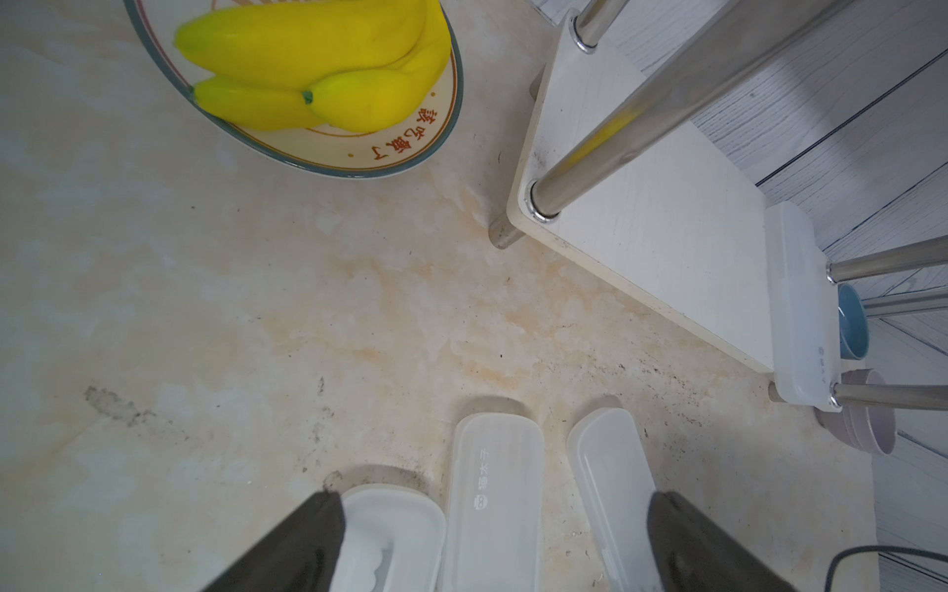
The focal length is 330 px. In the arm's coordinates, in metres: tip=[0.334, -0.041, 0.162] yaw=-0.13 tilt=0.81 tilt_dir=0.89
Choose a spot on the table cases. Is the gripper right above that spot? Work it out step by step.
Table cases: pixel (492, 492)
Where the gripper would land: (381, 434)
Gap right in the image ≈ 0.075 m
Gap up in the image ≈ -0.039 m
Image right, in the arm's axes = (cos(yaw), sin(yaw)) = (cos(-0.13), sin(-0.13)) = (0.992, -0.130)
Image up, in the arm's axes = (-sin(yaw), cos(yaw)) = (0.130, 0.992)
Move = gap right × image right + gap up × image up = 0.075 × (0.992, -0.130) + (-0.039) × (0.130, 0.992) = (0.069, -0.048) m
New position = tip + move = (0.334, -0.041) + (0.069, -0.048) = (0.403, -0.089) m
Length of the move = √(0.069² + (-0.048)²) = 0.084 m
Lined up (within 0.02 m)? 0.084 ≥ 0.02, so no
